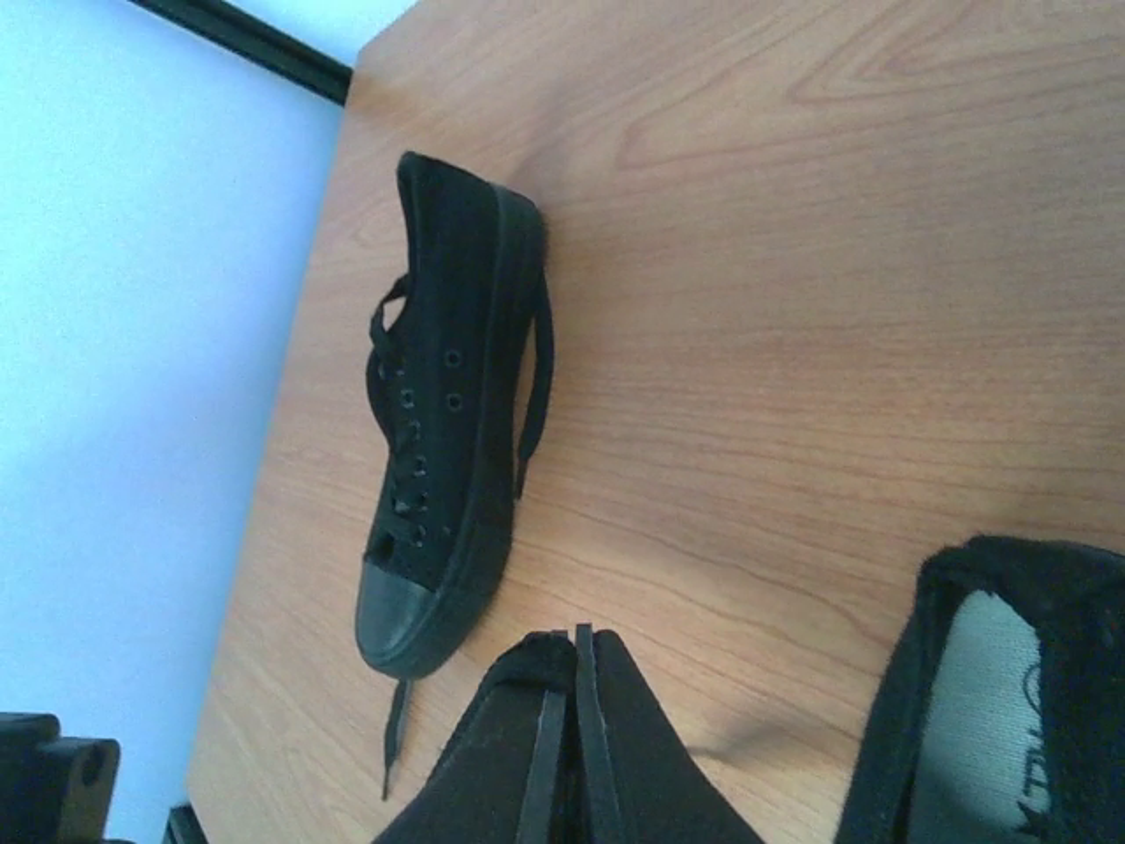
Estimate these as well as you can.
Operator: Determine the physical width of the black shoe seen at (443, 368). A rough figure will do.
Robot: 8 centimeters
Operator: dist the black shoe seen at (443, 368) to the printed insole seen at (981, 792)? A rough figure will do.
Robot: 25 centimeters
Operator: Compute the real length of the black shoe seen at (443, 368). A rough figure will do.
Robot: 24 centimeters
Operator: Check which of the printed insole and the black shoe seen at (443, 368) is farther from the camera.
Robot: the black shoe
